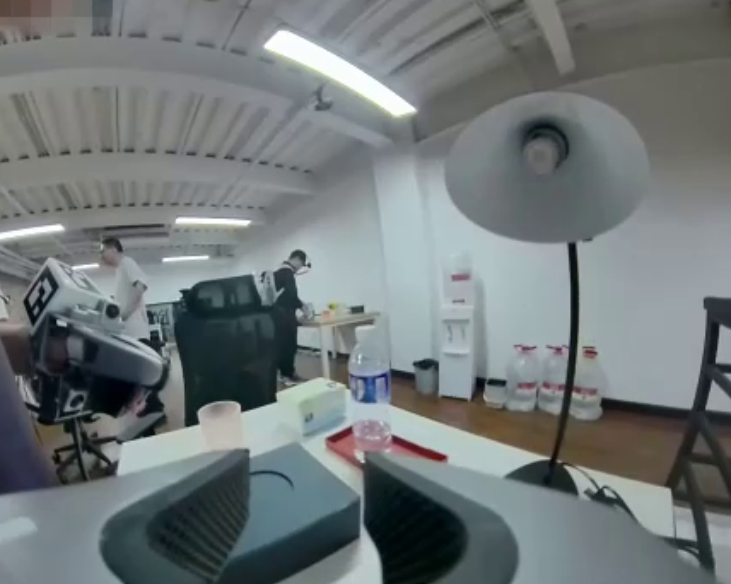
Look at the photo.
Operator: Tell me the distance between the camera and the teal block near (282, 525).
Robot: 18cm
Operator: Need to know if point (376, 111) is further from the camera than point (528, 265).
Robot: yes
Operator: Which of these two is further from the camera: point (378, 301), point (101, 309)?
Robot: point (378, 301)
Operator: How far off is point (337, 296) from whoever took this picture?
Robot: 370cm
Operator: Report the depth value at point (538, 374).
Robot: 195cm
